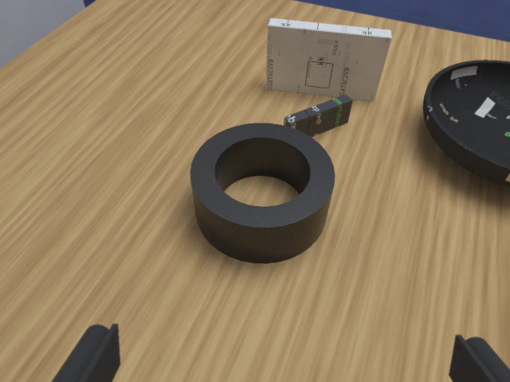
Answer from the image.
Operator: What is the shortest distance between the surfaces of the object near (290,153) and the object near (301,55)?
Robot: 11.5 centimeters
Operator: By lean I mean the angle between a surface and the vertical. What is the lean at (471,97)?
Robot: 54°
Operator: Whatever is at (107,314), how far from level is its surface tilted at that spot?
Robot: 0°
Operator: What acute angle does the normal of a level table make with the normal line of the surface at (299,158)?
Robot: 90°
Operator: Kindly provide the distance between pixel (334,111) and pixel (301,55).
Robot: 7.4 centimeters
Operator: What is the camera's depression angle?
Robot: 49°
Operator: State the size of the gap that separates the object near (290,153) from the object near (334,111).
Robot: 2.6 centimeters
